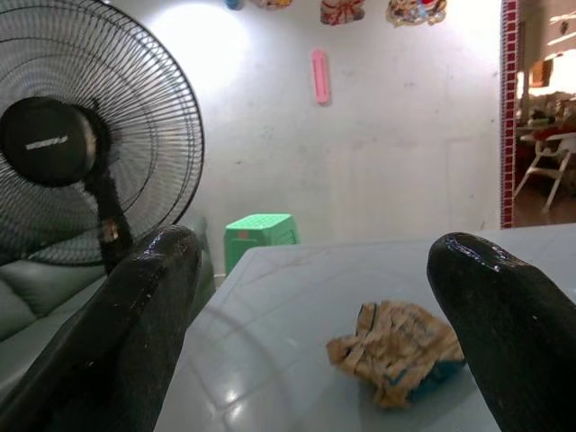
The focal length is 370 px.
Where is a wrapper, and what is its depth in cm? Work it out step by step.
Pixel: (400, 349)
Edge pixels: (358, 316), (438, 386)
Size in the image = sqrt((438 - 358)^2 + (386 - 316)^2) = 106 px
Real size ≈ 9.9 cm
Distance = focal length * real size / size in the image = 370 * 9.9 / 106 = 34.6 cm
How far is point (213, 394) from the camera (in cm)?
35.3
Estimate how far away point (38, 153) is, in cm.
51.5
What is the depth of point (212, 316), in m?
0.508
